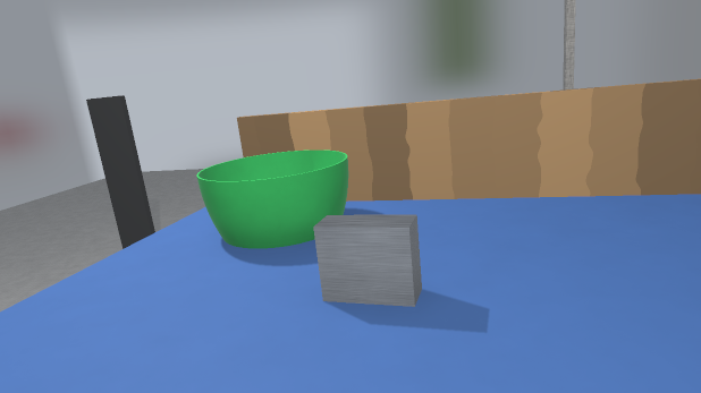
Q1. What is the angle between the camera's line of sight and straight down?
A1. approx. 76°

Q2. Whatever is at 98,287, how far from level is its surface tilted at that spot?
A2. approx. 0°

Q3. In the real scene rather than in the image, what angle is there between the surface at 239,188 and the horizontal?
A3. approx. 88°

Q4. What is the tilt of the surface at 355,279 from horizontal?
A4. approx. 90°

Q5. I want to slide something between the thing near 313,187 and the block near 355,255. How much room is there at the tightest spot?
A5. approx. 0.13 m

